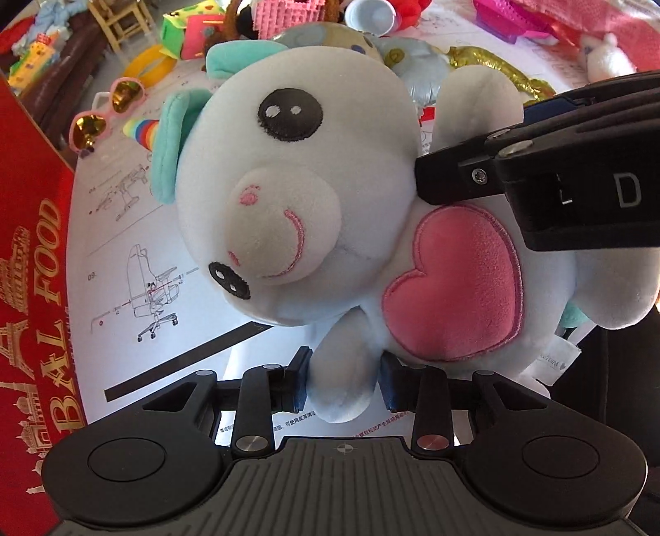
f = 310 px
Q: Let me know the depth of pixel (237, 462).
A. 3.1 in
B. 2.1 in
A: B
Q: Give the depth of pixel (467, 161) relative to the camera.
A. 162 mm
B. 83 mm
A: B
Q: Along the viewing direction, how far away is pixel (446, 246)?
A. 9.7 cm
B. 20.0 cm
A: A
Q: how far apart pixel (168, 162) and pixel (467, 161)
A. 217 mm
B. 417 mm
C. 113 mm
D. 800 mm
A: C
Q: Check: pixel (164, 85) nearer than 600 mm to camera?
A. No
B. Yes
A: B
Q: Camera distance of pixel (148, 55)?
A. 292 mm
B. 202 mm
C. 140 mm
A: A
